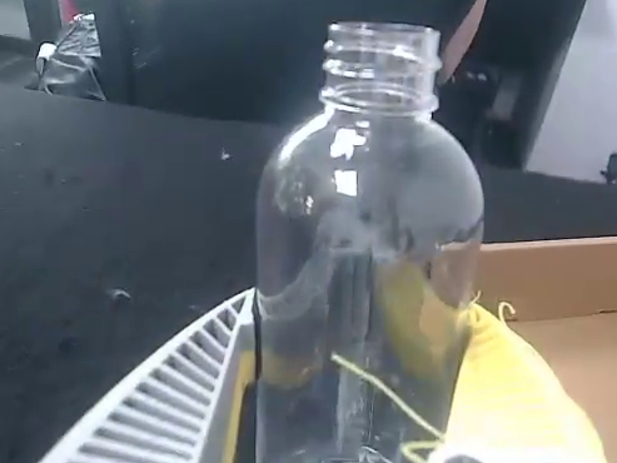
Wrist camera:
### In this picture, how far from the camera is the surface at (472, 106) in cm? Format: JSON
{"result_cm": 187.0}

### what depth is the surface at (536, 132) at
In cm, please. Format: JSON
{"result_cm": 192.3}

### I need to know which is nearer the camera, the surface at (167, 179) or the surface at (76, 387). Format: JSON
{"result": "surface at (76, 387)"}

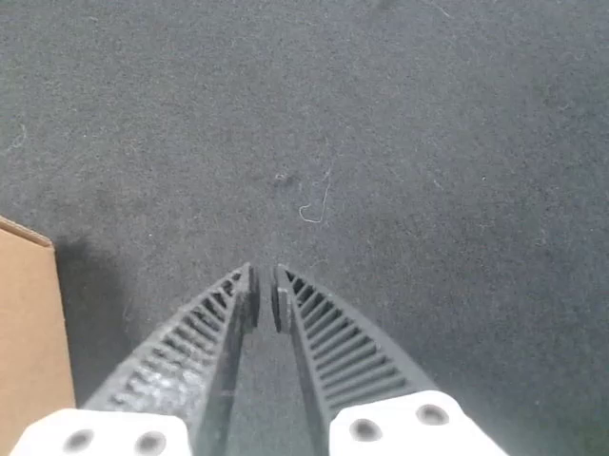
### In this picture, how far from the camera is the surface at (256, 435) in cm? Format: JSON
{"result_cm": 16.6}

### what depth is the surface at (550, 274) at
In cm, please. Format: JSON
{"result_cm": 16.9}

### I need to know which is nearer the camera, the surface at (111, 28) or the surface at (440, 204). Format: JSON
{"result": "surface at (440, 204)"}

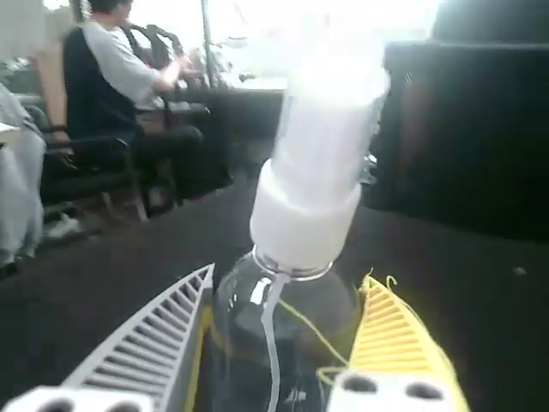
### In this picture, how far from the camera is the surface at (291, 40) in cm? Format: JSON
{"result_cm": 232.5}

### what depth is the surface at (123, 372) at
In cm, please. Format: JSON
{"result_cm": 8.2}

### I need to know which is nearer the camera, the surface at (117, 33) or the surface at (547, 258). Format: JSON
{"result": "surface at (547, 258)"}

